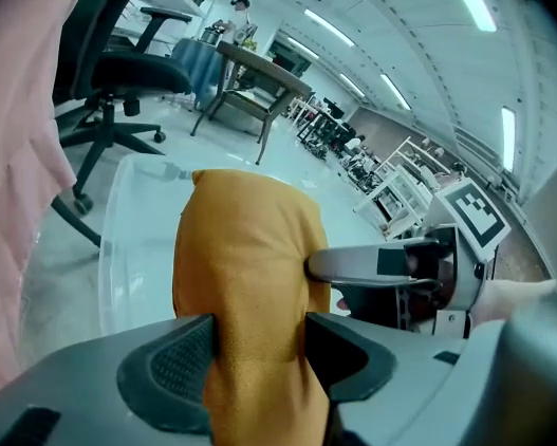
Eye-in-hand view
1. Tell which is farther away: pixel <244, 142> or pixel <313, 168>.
pixel <313, 168>
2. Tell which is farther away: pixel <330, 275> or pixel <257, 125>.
pixel <257, 125>
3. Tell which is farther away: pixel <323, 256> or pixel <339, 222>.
pixel <339, 222>
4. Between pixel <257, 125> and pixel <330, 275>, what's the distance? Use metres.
1.83 metres
